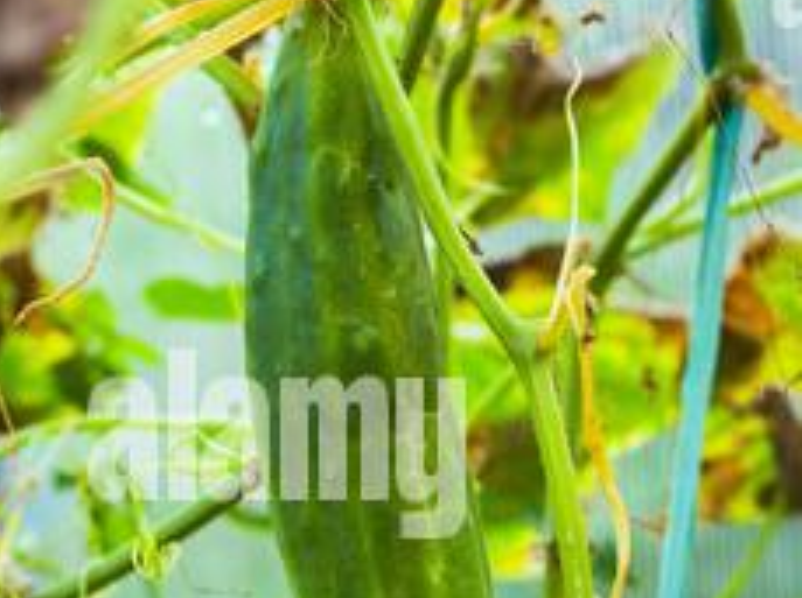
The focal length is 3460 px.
As far as I can tell, the green leaf seen at (197, 299) is 131.6 centimetres from the camera.
The camera is separated from the large green cucumber by 75.4 centimetres.
